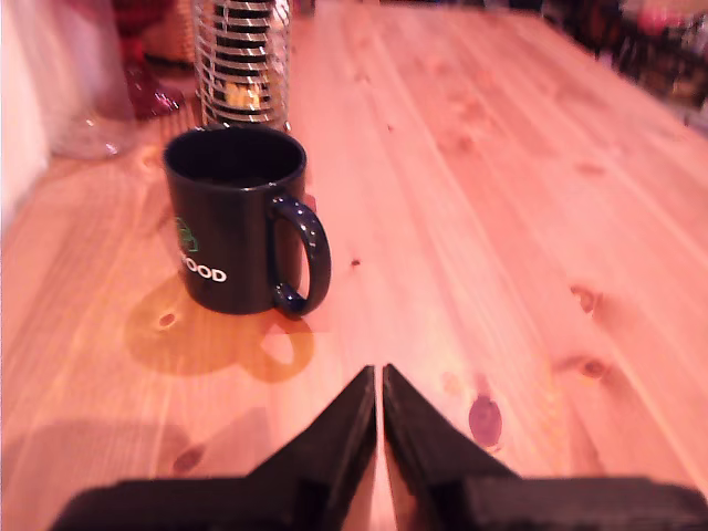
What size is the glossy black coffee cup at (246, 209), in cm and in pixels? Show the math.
True size ≈ 12.2 cm
Edges: (232, 127), (265, 310)
Apparent size = √((265 - 232)² + (310 - 127)²) = 186 px
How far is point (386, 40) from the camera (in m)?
0.842
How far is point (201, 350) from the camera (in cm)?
30.4
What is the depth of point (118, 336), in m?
0.306
